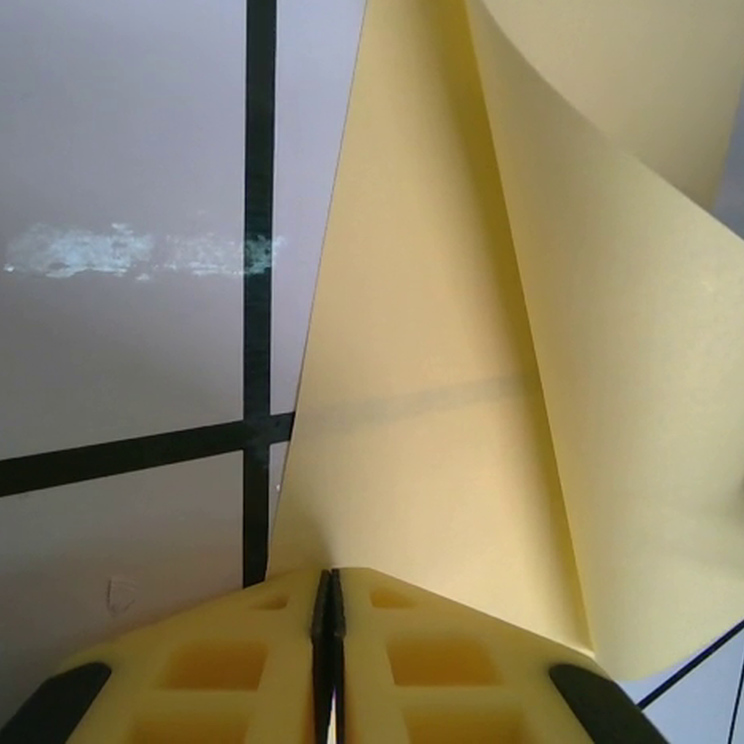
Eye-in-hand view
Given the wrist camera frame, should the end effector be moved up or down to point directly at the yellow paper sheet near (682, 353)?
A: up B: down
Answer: A
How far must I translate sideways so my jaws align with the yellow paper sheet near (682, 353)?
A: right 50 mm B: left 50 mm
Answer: A
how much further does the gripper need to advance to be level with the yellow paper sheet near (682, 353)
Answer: 11 mm
